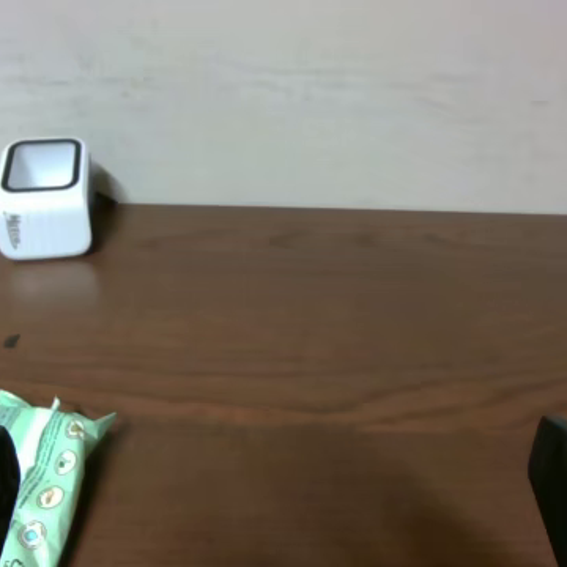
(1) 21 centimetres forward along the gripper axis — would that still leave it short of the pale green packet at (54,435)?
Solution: no
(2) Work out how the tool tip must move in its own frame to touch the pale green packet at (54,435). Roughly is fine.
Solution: 0.11 metres left, 0.11 metres down and 0.13 metres forward
